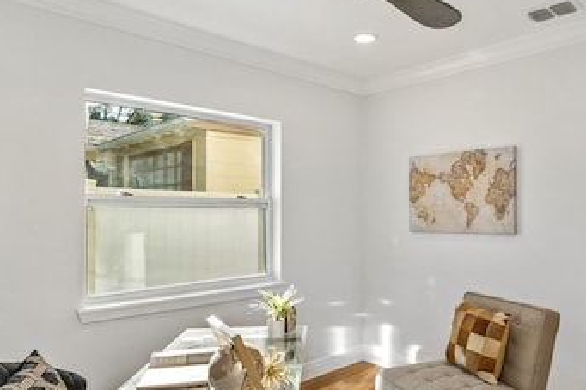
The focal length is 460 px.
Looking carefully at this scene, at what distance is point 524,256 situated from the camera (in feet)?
9.56

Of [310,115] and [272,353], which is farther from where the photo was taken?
[310,115]

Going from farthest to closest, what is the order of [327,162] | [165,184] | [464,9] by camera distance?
[327,162], [165,184], [464,9]

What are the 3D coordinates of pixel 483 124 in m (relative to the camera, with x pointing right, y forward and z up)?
(1.42, 3.21, 0.52)

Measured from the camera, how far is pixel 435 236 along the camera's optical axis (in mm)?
3525

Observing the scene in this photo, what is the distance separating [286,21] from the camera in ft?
9.62

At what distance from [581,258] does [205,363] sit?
228 cm

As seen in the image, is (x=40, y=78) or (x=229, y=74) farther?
(x=229, y=74)

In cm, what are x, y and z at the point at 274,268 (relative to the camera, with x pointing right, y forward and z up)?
(-11, 367, -58)

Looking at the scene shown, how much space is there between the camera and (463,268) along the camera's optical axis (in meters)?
3.31

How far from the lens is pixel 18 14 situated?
8.79 ft

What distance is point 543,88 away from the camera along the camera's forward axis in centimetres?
284

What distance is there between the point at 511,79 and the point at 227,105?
79.1 inches

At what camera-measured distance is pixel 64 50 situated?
2801 mm

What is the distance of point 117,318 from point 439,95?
272 centimetres

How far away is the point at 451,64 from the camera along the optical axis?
3381mm

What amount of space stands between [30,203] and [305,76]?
206cm

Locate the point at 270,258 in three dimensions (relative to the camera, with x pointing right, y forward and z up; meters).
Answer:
(-0.14, 3.68, -0.50)

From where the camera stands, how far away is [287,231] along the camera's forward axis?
368 centimetres

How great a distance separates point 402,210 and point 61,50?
8.37 feet

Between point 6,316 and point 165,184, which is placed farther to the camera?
point 165,184

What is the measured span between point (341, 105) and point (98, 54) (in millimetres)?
1901

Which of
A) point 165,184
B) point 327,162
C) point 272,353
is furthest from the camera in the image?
point 327,162
